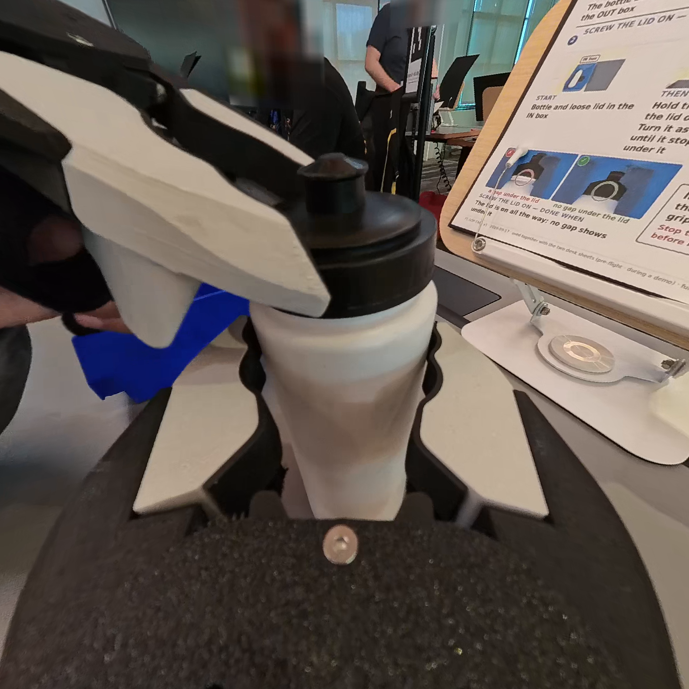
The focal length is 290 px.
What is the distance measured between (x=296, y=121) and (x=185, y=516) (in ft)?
3.976

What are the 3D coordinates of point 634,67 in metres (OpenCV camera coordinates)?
(0.212, -0.203, 0.212)

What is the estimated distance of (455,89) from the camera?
2741 millimetres

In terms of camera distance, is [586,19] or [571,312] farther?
[571,312]

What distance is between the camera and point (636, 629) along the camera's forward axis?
44 millimetres

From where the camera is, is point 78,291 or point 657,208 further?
point 657,208

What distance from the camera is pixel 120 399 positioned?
0.314 meters

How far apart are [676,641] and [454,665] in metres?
0.245

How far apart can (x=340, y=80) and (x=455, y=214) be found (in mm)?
1032

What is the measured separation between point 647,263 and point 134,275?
291 millimetres

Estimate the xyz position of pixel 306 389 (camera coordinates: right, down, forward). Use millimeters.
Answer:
(-13, 16, 103)

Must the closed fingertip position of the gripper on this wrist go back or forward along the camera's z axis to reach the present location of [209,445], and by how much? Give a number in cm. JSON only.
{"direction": "back", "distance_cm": 7.3}

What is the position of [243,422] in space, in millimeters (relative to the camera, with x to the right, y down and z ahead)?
(-26, 20, 75)

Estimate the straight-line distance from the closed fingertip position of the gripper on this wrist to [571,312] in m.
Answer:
0.424

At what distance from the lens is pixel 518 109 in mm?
270

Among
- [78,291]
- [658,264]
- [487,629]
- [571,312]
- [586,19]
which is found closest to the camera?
[487,629]

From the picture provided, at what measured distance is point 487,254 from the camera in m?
0.260

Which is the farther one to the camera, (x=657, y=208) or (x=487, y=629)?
(x=657, y=208)

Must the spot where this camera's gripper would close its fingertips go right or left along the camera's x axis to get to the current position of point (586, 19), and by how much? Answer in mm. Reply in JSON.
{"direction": "right", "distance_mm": 198}

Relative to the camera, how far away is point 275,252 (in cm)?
6.7

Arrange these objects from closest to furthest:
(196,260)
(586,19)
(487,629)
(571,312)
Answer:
(487,629), (196,260), (586,19), (571,312)

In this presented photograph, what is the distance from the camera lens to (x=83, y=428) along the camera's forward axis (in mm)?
285

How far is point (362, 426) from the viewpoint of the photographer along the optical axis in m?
0.113

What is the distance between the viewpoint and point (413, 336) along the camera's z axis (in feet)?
0.315

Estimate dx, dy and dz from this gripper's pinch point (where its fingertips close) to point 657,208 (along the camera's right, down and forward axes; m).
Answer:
(0.214, -0.082, 0.054)

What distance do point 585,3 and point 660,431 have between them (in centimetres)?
36.8

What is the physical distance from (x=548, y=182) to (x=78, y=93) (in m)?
0.306
